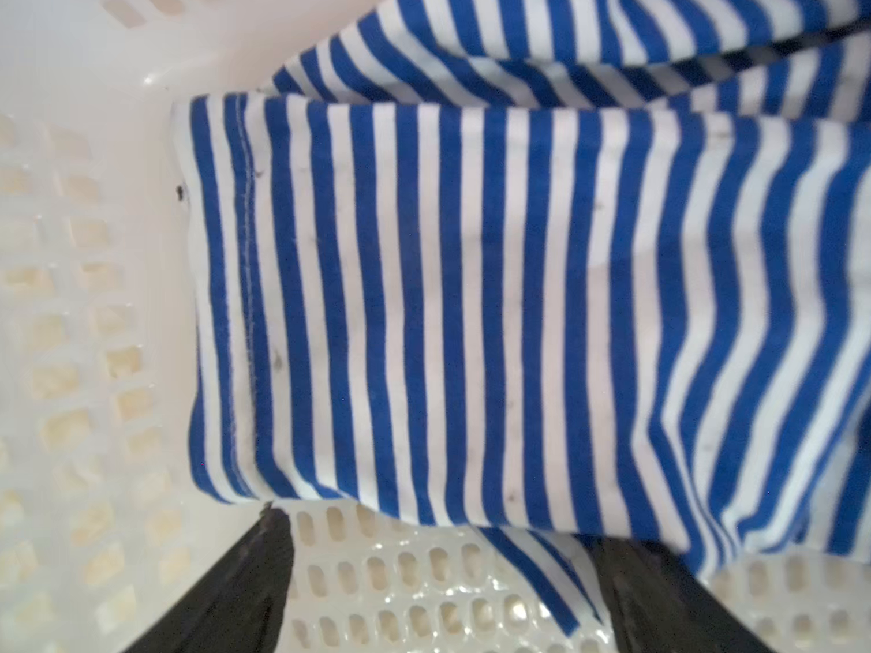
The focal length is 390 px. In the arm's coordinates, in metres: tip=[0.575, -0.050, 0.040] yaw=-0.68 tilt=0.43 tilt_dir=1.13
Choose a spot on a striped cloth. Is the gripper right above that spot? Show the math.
Striped cloth: pixel (452, 228)
Where the gripper would land: (449, 524)
Error right in the picture: about -0.001 m
Error up in the picture: about 0.069 m
Picture right, in the arm's axes = (cos(yaw), sin(yaw)) = (cos(-0.68), sin(-0.68)) = (0.778, -0.629)
Picture up, in the arm's axes = (-sin(yaw), cos(yaw)) = (0.629, 0.778)
Move = error right * picture right + error up * picture up = -0.001 * (0.778, -0.629) + 0.069 * (0.629, 0.778) = (0.043, 0.054) m
New position = tip + move = (0.575, -0.050) + (0.043, 0.054) = (0.618, 0.004) m
Distance to move = sqrt(0.043^2 + 0.054^2) = 0.069 m
Lined up (within 0.02 m)? 0.069 >= 0.02, so no
